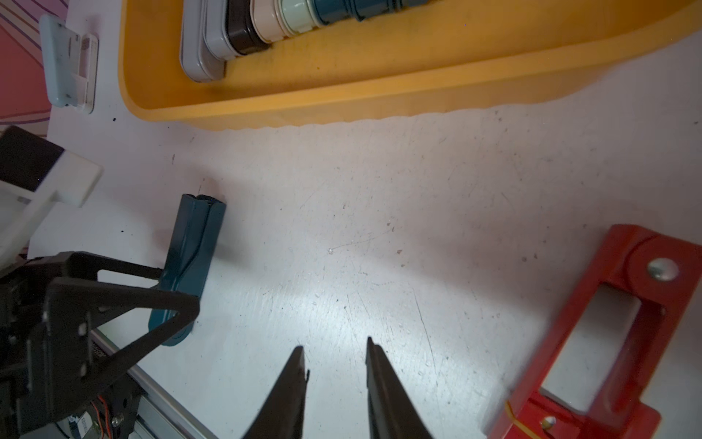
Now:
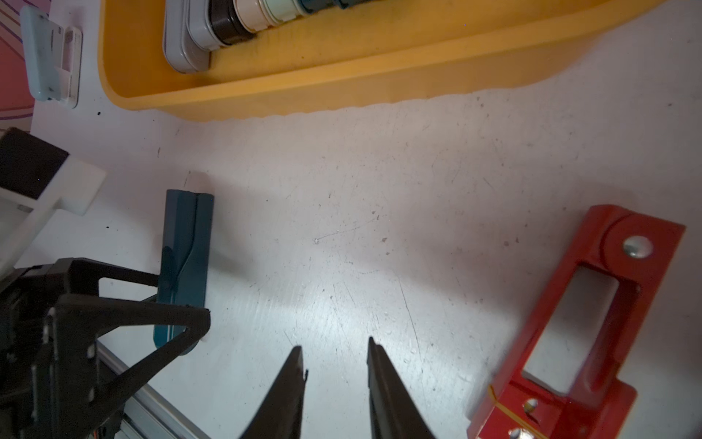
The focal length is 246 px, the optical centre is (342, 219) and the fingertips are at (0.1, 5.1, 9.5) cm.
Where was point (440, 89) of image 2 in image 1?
[458, 104]
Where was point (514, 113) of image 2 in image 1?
[533, 128]
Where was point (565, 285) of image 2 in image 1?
[585, 304]
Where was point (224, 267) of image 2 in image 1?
[236, 272]
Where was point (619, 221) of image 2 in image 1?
[644, 242]
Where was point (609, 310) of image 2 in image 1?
[631, 330]
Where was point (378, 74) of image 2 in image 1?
[400, 93]
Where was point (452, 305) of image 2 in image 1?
[468, 319]
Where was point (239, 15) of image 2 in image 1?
[256, 26]
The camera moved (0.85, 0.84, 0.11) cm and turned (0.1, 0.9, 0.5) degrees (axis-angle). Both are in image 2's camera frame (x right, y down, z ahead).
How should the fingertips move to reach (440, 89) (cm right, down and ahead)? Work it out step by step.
Same point in image 1: (458, 104)
Lens distortion: small
Without the rotation = (458, 104) rotated by (-0.1, -0.9, -0.5) degrees = (452, 104)
Shift in y = 104 - 89 = 15 px
Pixels from centre = 104 - 219 = -115 px
Depth = (focal length × move down - pixels from centre × move ahead) / shift = (246 × 0.84 - (-115) × 0.11) / 15 = (206.64 - (-12.65)) / 15 = 219.29 / 15 = 14.6 cm
Right of the camera ≈ 5.9 cm
Down from the camera ≈ -7.2 cm
Offset = (right, down, depth) - fingertips = (5.9, -7.2, 14.6) - (0.1, 5.1, 9.5) = (5.8, -12.3, 5.1) cm
Between the fingers? no
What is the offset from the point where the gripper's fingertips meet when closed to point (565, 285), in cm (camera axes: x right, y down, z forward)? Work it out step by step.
Same point in image 1: (585, 304)
Lens distortion: small
Without the rotation = (585, 304) rotated by (-0.1, -0.9, -0.5) degrees = (578, 301)
Shift in y = 301 - 285 = 16 px
Pixels from centre = 301 - 219 = 82 px
Depth = (focal length × move down - pixels from centre × move ahead) / shift = (246 × 0.84 - 82 × 0.11) / 16 = (206.64 - 9.02) / 16 = 197.62 / 16 = 12.4 cm
Right of the camera ≈ 11.3 cm
Down from the camera ≈ 3.1 cm
Offset = (right, down, depth) - fingertips = (11.3, 3.1, 12.4) - (0.1, 5.1, 9.5) = (11.2, -2.0, 2.9) cm
Between the fingers? no
